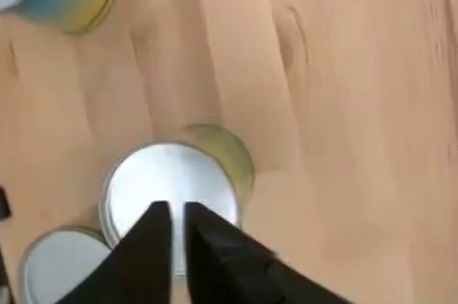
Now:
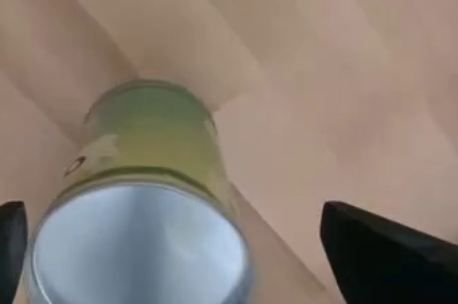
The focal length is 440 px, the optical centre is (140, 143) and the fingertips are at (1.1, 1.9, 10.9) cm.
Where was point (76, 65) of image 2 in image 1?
[187, 96]
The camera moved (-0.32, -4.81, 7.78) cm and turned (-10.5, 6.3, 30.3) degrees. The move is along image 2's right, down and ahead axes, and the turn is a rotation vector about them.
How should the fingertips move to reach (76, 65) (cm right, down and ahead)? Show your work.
Match in image 1: (187, 96)
Lens distortion: small
With the camera's turn undone = (187, 96) rotated by (10.5, -6.3, -30.3) degrees = (89, 10)
Shift in y = 10 - 65 = -55 px
Pixels from centre = 10 - 143 = -133 px
Depth = (focal length * move down - pixels from centre * move ahead) / shift = (440 * (-4.81) - (-133) * 7.78) / (-55) = (-2116.4 - (-1034.74)) / (-55) = -1081.66 / (-55) = 19.7 cm
Right of the camera = (x - centre x) * depth / focal length = (76 - 140) * 19.7 / 440 = -2.9 cm
Down from the camera = (y - centre y) * depth / focal length = (65 - 143) * 19.7 / 440 = -3.5 cm
From the fingertips = (right, down, depth) - fingertips = (-2.9, -3.5, 19.7) - (1.1, 1.9, 10.9) = (-4.0, -5.4, 8.8) cm
Is that point where the fingertips would close? no
